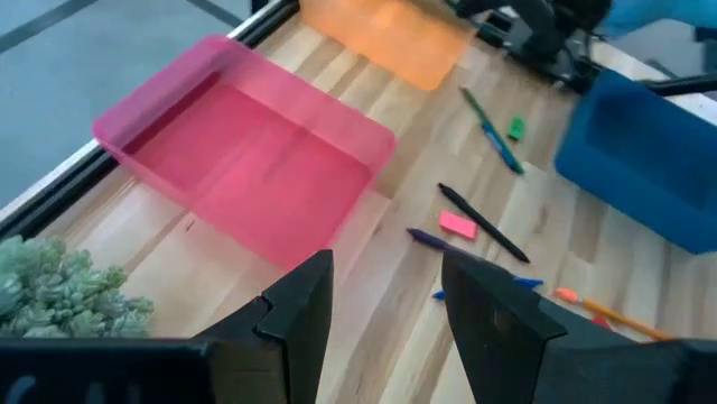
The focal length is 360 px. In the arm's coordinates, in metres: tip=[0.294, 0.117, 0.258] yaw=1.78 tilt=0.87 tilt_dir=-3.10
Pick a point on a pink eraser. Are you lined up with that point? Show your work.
Pink eraser: at (452, 222)
Spot straight below the gripper: (317, 362)
Error right in the picture ≈ 0.156 m
Error up in the picture ≈ 0.160 m
Picture right, in the arm's axes = (cos(yaw), sin(yaw)) = (cos(1.78), sin(1.78)) = (-0.208, 0.978)
Picture up, in the arm's axes = (-sin(yaw), cos(yaw)) = (-0.978, -0.208)
Move = error right × picture right + error up × picture up = 0.156 × (-0.208, 0.978) + 0.160 × (-0.978, -0.208) = (-0.189, 0.119) m
Target = tip + move = (0.294, 0.117) + (-0.189, 0.119) = (0.105, 0.236) m
Distance to move = √((-0.189)² + 0.119²) = 0.223 m
Lined up (within 0.02 m)? 0.223 ≥ 0.02, so no
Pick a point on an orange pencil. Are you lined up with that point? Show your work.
Orange pencil: at (566, 293)
Spot straight below the gripper: (317, 362)
Error right in the picture ≈ 0.292 m
Error up in the picture ≈ 0.078 m
Picture right, in the arm's axes = (cos(yaw), sin(yaw)) = (cos(1.78), sin(1.78)) = (-0.208, 0.978)
Picture up, in the arm's axes = (-sin(yaw), cos(yaw)) = (-0.978, -0.208)
Move = error right × picture right + error up × picture up = 0.292 × (-0.208, 0.978) + 0.078 × (-0.978, -0.208) = (-0.137, 0.269) m
Target = tip + move = (0.294, 0.117) + (-0.137, 0.269) = (0.157, 0.386) m
Distance to move = √((-0.137)² + 0.269²) = 0.302 m
Lined up (within 0.02 m)? 0.302 ≥ 0.02, so no
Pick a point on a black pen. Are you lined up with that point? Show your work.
Black pen: at (462, 203)
Spot straight below the gripper: (317, 362)
Error right in the picture ≈ 0.173 m
Error up in the picture ≈ 0.187 m
Picture right, in the arm's axes = (cos(yaw), sin(yaw)) = (cos(1.78), sin(1.78)) = (-0.208, 0.978)
Picture up, in the arm's axes = (-sin(yaw), cos(yaw)) = (-0.978, -0.208)
Move = error right × picture right + error up × picture up = 0.173 × (-0.208, 0.978) + 0.187 × (-0.978, -0.208) = (-0.219, 0.130) m
Target = tip + move = (0.294, 0.117) + (-0.219, 0.130) = (0.075, 0.247) m
Distance to move = √((-0.219)² + 0.130²) = 0.255 m
Lined up (within 0.02 m)? 0.255 ≥ 0.02, so no
